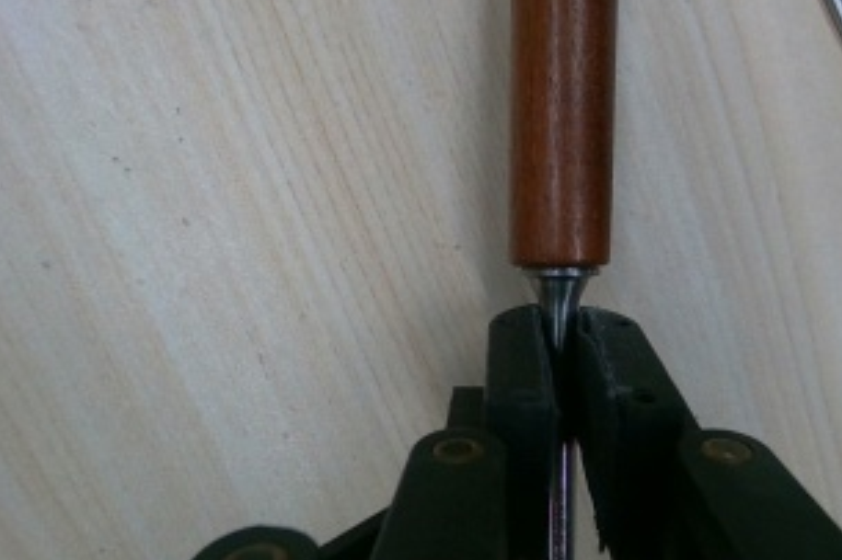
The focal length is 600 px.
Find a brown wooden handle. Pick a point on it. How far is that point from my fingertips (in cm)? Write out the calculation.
Where the fingertips would meet: pixel (554, 354), depth: about 11.2 cm
Brown wooden handle: pixel (561, 17), depth: about 7.9 cm
Forward = object depth - fingertip depth = 7.9 - 11.2 = -3.3 cm
Right of the fingertips: about -0.2 cm
Down from the fingertips: about -4.6 cm
Distance = sqrt(forward^2 + right^2 + down^2) = sqrt((-3.3)^2 + (-0.2)^2 + (-4.6)^2) = 5.7 cm
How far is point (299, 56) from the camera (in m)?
0.105
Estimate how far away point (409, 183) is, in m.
0.110
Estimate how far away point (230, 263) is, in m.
0.107
